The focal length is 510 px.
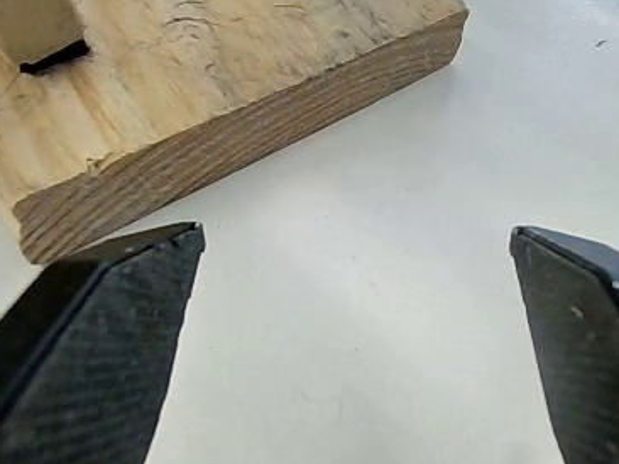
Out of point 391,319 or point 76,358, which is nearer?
point 76,358

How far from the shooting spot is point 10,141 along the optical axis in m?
0.123

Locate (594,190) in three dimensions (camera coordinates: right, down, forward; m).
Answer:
(0.095, -0.014, 0.160)

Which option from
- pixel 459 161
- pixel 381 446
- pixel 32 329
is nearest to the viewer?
pixel 32 329

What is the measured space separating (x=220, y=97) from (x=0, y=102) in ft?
0.163

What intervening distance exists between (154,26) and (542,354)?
0.129m

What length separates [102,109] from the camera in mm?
129

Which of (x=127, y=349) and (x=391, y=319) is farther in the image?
(x=391, y=319)

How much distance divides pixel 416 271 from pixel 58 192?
3.52 inches

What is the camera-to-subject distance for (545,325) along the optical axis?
81 millimetres

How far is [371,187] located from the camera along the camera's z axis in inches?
6.03

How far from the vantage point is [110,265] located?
7.5 centimetres

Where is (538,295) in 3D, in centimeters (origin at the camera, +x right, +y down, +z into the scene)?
(3.9, 1.1, 8.4)

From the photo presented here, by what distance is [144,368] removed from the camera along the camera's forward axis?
0.265 ft

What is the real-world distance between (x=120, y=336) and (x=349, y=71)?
105mm

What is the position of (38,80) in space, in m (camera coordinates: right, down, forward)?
(-0.066, -0.037, 0.133)

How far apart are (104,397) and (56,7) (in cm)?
10.0

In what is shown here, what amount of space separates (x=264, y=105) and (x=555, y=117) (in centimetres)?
10.8

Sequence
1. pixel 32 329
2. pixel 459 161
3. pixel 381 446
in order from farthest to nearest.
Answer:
pixel 459 161
pixel 381 446
pixel 32 329

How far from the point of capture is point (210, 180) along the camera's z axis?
14.6 cm

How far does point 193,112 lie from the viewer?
13.1 centimetres

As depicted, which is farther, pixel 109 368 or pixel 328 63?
pixel 328 63

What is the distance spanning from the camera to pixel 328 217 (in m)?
0.147
